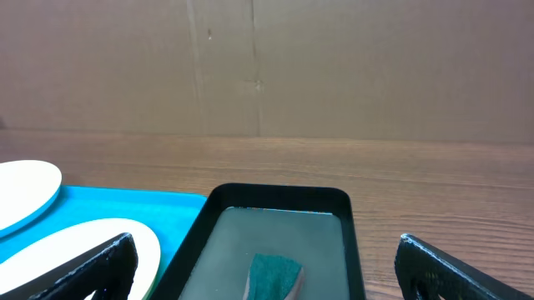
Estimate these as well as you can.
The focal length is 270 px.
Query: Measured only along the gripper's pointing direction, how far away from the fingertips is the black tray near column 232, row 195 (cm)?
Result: Approx. 25.7 centimetres.
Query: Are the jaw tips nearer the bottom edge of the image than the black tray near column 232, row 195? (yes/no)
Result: Yes.
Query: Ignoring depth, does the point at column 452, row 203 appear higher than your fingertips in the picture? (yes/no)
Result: Yes.
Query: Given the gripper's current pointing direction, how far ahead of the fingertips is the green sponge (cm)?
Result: Approx. 11.2 centimetres.
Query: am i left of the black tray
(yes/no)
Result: No.
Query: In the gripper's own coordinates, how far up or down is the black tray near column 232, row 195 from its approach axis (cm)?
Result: Down: 15.3 centimetres.
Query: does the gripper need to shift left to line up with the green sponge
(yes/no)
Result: No.
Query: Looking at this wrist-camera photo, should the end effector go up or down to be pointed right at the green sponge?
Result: Down.
